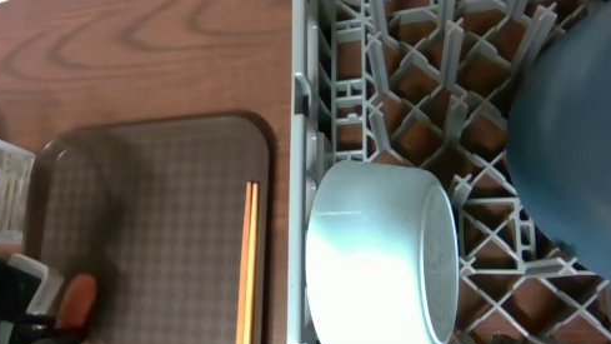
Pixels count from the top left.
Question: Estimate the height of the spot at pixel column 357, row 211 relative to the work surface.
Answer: 17.2 cm

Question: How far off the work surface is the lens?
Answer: 35.9 cm

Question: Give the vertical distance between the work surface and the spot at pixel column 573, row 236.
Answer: 7.9 cm

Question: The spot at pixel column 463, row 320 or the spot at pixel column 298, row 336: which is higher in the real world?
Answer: The spot at pixel column 298, row 336

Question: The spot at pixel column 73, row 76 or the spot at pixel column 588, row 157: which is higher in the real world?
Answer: The spot at pixel column 588, row 157

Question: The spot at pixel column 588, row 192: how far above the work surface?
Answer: 9.9 cm

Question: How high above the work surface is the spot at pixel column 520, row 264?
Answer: 1.7 cm

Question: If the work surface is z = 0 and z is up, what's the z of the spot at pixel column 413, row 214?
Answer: 16.7 cm

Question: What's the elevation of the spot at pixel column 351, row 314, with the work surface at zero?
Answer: 16.9 cm

